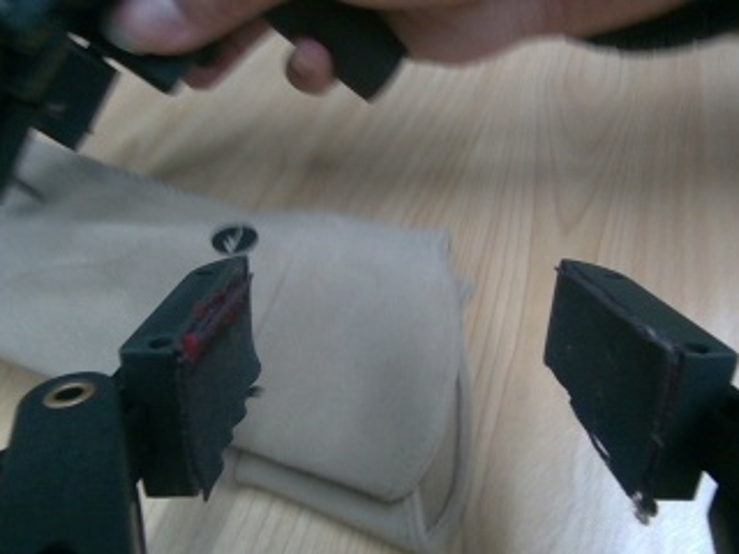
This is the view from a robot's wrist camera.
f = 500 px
Need depth of the spot at (412,160) from the camera.
22.7 cm
does the spot at (442,462) exceed 30 cm in distance from the camera
No
Which is nearer to the camera, would you say: the spot at (735,255) or the spot at (324,414)?
The spot at (324,414)
In this image, which is closer: the spot at (181,508) or the spot at (620,148)?
The spot at (181,508)
distance from camera to the spot at (587,333)?
9.1 cm
Estimate, in the real 3D scene, the distance from the spot at (181,508) to the spot at (324,414).
5.0 cm
